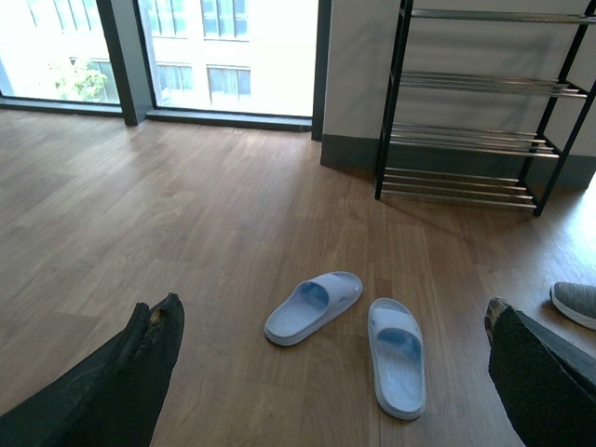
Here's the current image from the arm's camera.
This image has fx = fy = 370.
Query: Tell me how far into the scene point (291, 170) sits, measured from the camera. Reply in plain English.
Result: Roughly 4.5 ft from the viewpoint.
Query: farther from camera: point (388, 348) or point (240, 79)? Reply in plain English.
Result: I'd go with point (240, 79).
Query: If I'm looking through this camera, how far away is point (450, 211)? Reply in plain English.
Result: I'd estimate 3.7 ft.
